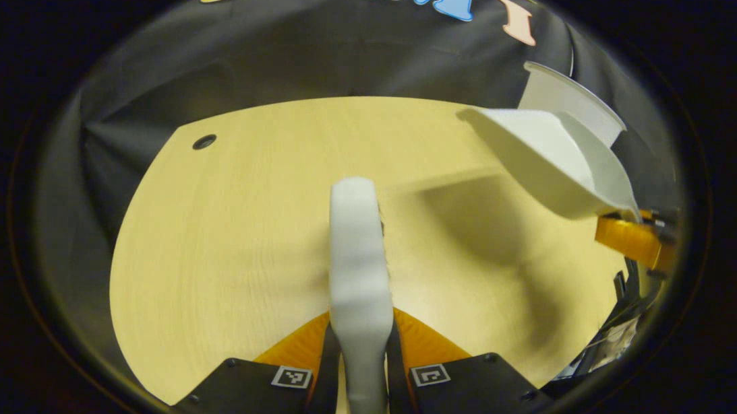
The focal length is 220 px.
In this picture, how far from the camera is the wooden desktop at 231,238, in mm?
Looks like 228mm.
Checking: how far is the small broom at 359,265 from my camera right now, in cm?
The depth is 12.2cm.
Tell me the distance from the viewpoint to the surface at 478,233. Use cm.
27.1cm or so.
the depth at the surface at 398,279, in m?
About 0.223m from the camera.
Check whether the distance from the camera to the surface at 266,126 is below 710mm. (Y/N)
Y.
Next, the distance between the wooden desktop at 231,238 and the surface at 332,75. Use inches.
That's roughly 18.1in.
